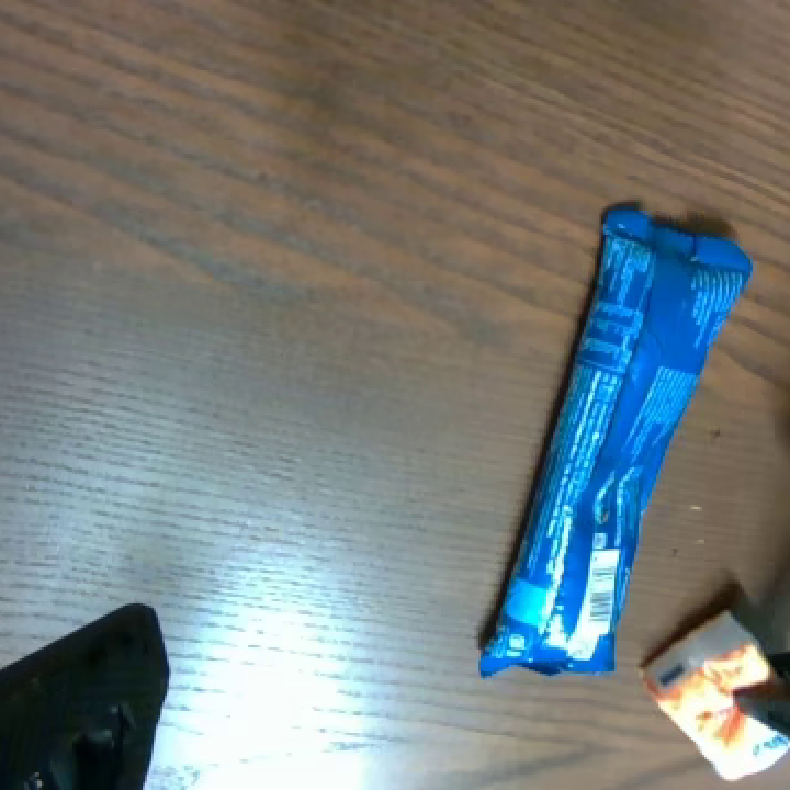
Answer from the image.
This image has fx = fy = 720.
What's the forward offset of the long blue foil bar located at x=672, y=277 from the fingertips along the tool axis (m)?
0.191 m.
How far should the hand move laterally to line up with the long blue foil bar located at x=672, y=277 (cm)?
6.6 cm to the right.
